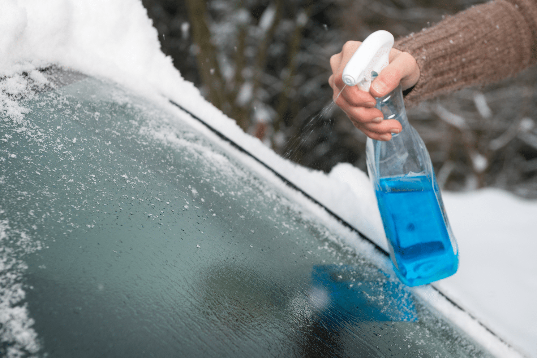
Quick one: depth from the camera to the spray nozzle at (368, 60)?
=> I'd estimate 16.2 inches.
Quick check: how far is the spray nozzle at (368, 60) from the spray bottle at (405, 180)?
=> Around 5.4 inches.
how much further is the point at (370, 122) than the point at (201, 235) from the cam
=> The point at (370, 122) is 4.1 inches farther back.
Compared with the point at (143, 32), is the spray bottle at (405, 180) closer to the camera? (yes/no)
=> yes
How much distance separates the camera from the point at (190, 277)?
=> 12.5 inches or so.
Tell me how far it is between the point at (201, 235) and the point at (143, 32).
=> Estimated: 13.2 inches.
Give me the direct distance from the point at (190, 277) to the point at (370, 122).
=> I get 10.2 inches.
